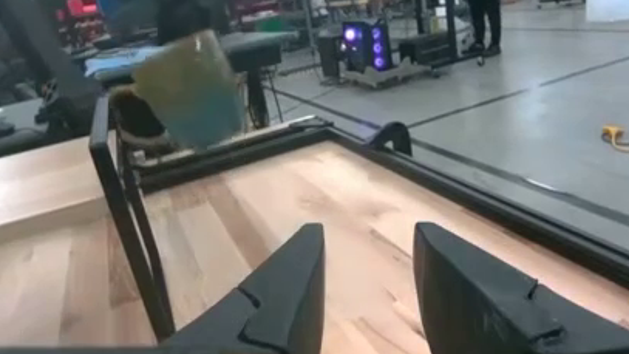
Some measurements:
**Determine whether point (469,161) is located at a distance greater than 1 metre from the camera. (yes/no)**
Yes

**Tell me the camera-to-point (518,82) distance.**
3.53 metres

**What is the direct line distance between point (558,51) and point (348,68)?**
1.77 metres

